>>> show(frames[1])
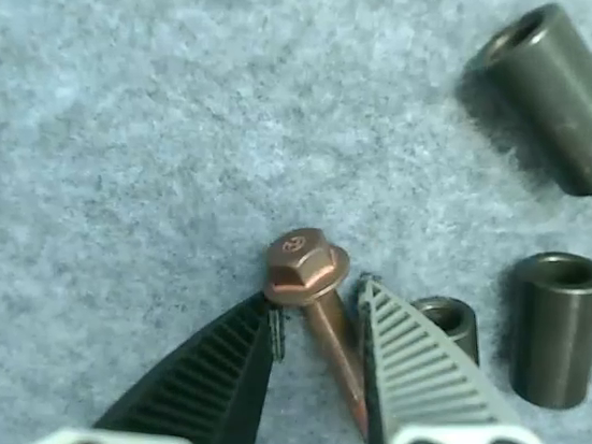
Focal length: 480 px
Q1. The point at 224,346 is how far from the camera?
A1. 103 millimeters

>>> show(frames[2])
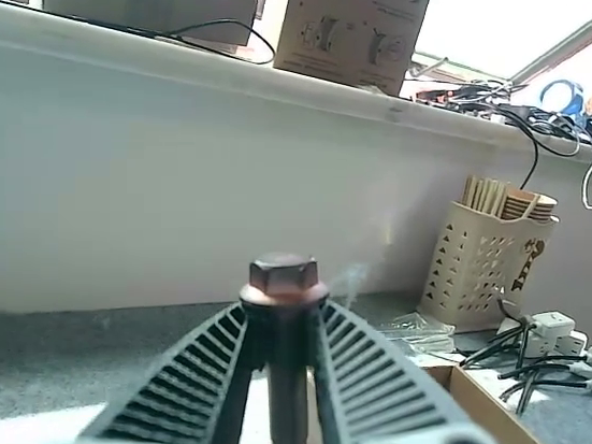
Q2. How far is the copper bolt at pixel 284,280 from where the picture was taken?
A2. 109 millimeters

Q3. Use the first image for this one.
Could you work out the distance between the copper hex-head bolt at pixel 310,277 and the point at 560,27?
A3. 64 millimeters

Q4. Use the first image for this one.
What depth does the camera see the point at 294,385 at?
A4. 130 millimeters

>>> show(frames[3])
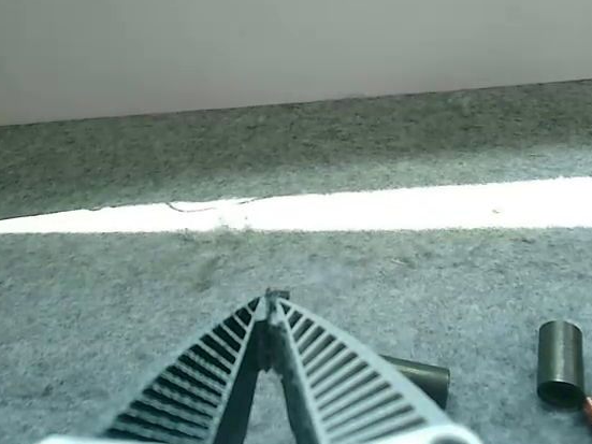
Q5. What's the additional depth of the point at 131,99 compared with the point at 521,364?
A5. 230 millimeters

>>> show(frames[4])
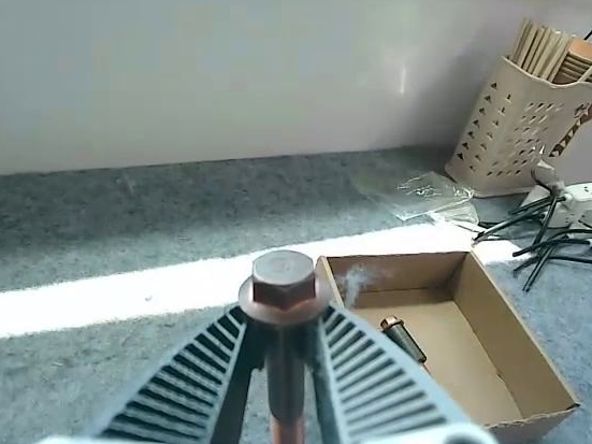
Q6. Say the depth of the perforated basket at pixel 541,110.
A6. 541 millimeters

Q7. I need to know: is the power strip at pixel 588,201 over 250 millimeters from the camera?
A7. Yes

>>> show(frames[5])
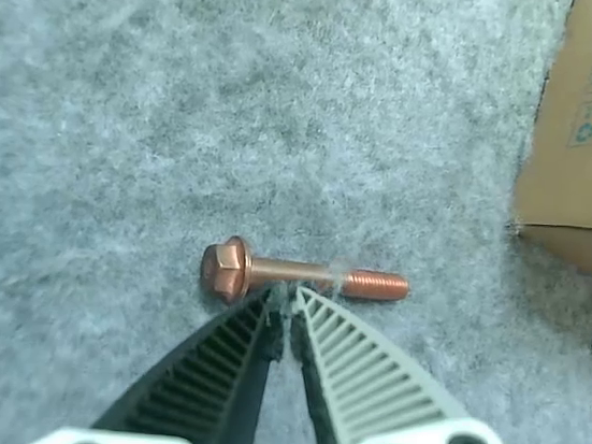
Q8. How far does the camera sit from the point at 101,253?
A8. 133 millimeters

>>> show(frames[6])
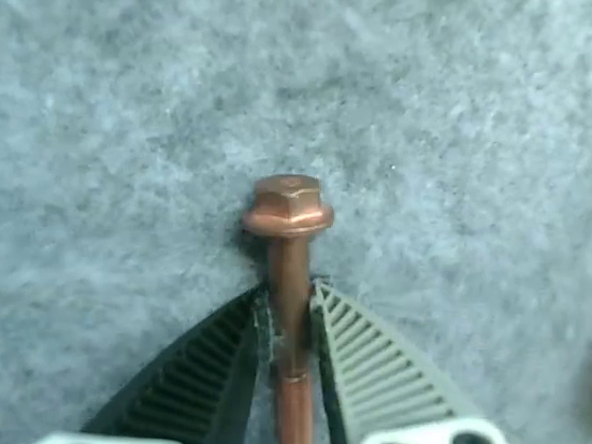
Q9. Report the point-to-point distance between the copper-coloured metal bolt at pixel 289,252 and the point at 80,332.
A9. 50 millimeters

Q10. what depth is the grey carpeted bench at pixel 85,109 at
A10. 98 millimeters

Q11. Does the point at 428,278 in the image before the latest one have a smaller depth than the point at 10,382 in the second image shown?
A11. Yes

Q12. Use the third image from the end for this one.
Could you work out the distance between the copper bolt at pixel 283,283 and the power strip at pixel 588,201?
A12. 578 millimeters

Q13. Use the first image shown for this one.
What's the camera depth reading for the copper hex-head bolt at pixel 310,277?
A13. 101 millimeters

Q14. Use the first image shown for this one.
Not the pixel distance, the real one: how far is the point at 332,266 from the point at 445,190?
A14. 31 millimeters

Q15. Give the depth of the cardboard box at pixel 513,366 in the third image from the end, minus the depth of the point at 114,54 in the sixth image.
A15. 289 millimeters

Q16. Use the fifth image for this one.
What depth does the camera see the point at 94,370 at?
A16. 132 millimeters

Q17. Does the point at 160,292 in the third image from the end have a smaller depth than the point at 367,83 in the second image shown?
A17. Yes

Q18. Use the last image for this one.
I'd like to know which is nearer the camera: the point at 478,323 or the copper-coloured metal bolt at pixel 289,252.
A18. The copper-coloured metal bolt at pixel 289,252

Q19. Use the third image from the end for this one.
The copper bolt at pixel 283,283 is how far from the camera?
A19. 107 millimeters

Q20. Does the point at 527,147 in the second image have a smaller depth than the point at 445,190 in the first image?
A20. No

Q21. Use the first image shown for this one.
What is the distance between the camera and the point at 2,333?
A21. 125 millimeters

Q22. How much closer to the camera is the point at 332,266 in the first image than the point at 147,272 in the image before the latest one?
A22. 37 millimeters

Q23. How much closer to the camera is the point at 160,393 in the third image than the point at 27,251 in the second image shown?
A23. 352 millimeters

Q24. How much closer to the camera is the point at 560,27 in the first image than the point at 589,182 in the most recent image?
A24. 54 millimeters

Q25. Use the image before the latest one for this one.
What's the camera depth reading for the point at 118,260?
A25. 135 millimeters

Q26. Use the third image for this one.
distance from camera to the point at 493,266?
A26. 271 millimeters

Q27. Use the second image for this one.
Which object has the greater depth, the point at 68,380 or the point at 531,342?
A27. The point at 531,342

